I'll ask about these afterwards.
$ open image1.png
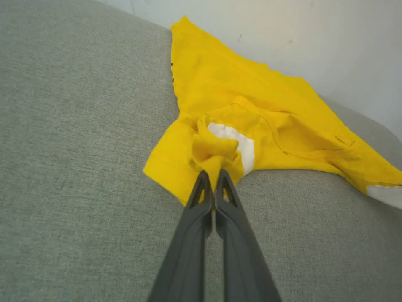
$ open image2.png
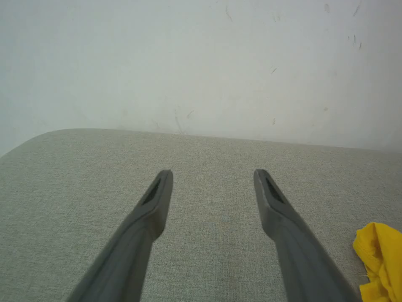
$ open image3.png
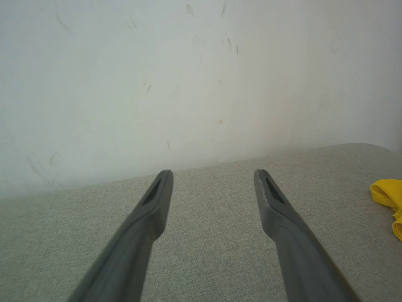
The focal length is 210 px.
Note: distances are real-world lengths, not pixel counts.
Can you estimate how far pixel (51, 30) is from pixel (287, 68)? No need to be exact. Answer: 18 in
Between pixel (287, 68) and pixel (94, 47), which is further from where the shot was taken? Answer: pixel (287, 68)
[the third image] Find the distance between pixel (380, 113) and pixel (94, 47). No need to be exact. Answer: 33 in
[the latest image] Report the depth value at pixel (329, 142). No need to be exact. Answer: 25 in
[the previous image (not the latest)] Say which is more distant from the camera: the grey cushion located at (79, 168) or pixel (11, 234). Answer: the grey cushion located at (79, 168)
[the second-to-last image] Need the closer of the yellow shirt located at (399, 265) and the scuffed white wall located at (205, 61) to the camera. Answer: the yellow shirt
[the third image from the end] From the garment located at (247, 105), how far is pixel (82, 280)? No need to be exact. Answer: 9 in
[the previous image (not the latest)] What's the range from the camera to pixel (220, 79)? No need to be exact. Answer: 20 in
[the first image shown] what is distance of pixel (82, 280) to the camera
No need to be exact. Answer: 6 in
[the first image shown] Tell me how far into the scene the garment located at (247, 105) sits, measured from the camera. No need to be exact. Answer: 10 in
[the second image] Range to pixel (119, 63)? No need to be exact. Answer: 20 in
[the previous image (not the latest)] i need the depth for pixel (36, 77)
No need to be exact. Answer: 22 in
